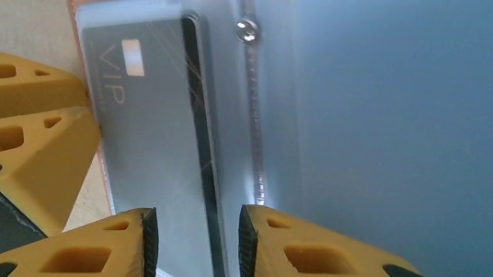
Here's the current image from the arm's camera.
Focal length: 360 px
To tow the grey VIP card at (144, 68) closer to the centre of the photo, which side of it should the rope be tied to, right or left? right
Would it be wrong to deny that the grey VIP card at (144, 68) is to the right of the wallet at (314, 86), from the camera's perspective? no
